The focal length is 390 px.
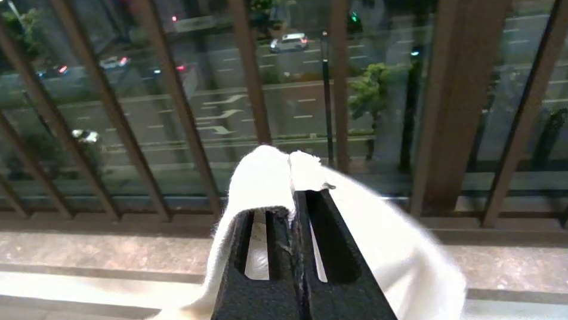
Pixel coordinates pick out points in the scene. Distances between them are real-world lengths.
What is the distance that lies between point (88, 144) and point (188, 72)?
1.009 ft

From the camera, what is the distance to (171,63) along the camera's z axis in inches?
24.47

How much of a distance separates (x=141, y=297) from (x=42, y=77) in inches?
20.40

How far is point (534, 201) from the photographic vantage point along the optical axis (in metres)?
0.688

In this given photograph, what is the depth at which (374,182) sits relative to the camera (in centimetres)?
74.2

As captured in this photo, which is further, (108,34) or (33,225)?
(33,225)

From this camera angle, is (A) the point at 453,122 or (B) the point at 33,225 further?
(B) the point at 33,225

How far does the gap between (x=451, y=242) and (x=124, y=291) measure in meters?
0.707

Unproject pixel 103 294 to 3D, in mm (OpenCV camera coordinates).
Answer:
(-431, 320, 873)

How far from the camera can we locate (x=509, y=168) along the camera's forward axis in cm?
63.8

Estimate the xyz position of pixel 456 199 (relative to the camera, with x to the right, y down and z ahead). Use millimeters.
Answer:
(306, 71, 710)

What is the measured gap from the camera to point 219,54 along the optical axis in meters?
0.608

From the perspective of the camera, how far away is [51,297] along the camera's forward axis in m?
0.907

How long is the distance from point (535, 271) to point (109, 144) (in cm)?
80.1

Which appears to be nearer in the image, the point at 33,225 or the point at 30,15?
the point at 30,15

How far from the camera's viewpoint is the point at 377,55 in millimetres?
579

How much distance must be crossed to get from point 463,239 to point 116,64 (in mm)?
680

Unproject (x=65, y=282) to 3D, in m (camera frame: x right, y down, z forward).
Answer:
(-0.531, 0.298, 0.880)

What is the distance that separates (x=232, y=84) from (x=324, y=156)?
0.211 m

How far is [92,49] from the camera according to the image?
24.56 inches

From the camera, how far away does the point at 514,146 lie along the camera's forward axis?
61.4cm
